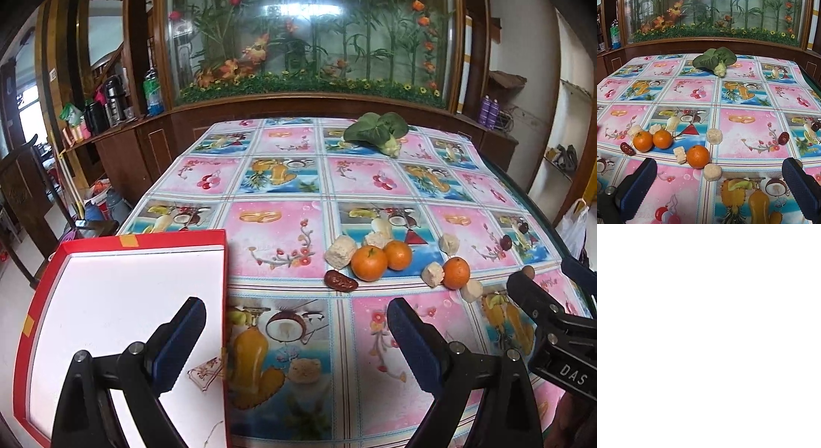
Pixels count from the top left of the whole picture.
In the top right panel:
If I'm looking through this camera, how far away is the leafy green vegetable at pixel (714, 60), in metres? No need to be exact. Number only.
0.43
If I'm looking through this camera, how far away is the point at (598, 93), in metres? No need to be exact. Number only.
0.38
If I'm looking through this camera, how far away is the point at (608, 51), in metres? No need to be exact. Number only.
1.16
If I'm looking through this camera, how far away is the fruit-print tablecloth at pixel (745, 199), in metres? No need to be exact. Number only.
0.16
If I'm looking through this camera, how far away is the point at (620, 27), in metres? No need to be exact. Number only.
1.09
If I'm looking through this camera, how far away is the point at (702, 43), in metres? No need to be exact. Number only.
1.18
